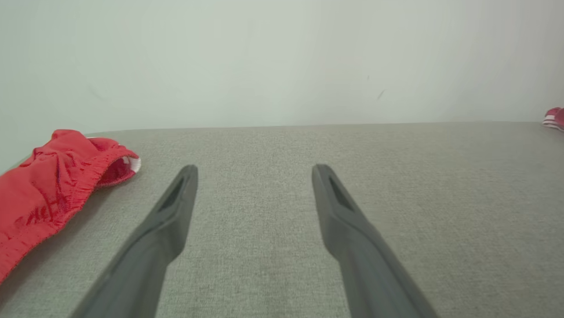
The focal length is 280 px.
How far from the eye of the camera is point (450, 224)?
0.249 m

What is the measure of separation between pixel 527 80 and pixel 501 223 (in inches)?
20.93

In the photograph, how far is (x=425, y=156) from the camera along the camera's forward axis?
34.9cm

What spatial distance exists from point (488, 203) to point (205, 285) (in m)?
0.263

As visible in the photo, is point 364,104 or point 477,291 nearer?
point 477,291

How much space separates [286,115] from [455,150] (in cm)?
31.4

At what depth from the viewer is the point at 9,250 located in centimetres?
17.1

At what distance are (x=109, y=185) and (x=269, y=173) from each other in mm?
165

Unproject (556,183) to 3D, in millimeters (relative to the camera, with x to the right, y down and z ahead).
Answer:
(285, 25, 312)

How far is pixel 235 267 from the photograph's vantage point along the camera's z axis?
0.204 meters

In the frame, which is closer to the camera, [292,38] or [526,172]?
[526,172]

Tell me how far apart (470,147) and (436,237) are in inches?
7.75

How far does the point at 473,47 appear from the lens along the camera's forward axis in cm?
57.4

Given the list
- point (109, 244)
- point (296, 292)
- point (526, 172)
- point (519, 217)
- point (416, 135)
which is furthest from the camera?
point (416, 135)

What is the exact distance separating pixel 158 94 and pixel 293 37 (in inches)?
11.05

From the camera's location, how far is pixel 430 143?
1.260 ft

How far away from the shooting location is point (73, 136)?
0.294m

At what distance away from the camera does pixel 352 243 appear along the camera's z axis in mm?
82

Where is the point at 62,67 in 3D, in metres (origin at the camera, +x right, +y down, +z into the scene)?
(-0.418, -0.176, 0.491)

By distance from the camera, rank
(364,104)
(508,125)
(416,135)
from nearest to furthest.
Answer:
(416,135) → (508,125) → (364,104)

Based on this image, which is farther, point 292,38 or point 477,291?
point 292,38

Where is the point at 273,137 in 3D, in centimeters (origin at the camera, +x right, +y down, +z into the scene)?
(-1.3, -2.9, 38.7)

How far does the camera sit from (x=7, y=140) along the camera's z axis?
0.541 meters
